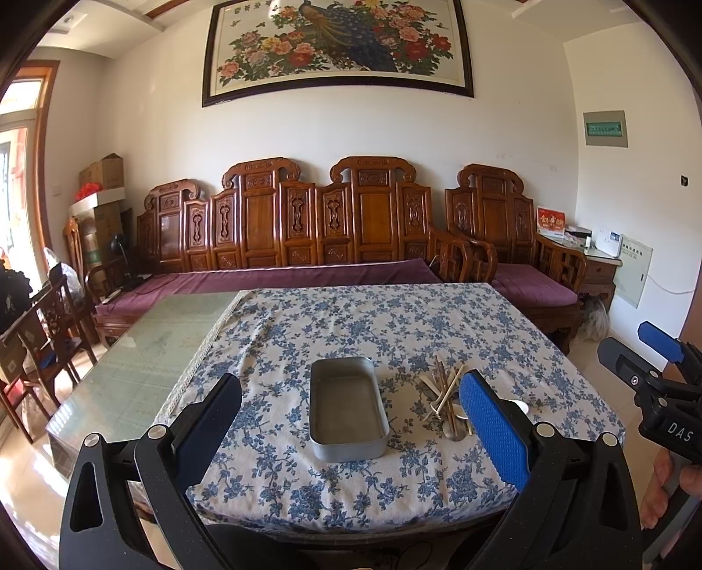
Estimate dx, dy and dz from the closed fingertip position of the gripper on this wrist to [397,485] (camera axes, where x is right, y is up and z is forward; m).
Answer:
(0.071, -0.245, 0.199)

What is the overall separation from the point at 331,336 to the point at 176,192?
64.80 inches

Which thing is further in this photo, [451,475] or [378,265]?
[378,265]

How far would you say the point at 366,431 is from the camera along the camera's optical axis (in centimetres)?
43.1

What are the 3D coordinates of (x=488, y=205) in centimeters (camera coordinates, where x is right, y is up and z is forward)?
(91.2, 61.5, 154.5)

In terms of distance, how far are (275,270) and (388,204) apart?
0.783 metres

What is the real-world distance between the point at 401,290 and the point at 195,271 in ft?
4.563

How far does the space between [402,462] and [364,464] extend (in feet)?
0.200

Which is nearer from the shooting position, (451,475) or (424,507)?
(424,507)

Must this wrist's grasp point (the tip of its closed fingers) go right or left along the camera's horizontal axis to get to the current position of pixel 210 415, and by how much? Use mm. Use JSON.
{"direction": "left", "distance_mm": 52}

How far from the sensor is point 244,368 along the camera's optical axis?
583mm

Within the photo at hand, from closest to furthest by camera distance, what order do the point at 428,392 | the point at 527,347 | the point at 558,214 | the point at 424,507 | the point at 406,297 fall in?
the point at 424,507 < the point at 428,392 < the point at 527,347 < the point at 406,297 < the point at 558,214

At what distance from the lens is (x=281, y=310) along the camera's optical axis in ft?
2.778

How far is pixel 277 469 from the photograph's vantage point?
14.01 inches

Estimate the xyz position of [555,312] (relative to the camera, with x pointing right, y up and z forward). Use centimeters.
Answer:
(106.6, -7.5, 111.1)

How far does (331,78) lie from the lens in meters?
1.269

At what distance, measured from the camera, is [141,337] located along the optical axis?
68.1cm

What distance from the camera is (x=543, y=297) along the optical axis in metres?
1.102

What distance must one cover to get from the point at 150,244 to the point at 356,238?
5.005 feet

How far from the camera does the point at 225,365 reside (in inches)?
23.31

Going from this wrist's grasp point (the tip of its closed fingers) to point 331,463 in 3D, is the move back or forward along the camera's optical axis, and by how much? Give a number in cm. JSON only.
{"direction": "forward", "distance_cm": 24.1}

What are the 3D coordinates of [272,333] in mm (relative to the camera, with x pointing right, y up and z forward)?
(-217, -99, 724)

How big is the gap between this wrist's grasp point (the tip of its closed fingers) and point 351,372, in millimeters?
440

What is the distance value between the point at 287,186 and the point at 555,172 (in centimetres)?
199.2

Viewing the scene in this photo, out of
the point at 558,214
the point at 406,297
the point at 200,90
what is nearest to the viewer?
the point at 406,297

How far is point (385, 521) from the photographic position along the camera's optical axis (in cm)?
28.1

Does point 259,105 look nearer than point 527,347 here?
No
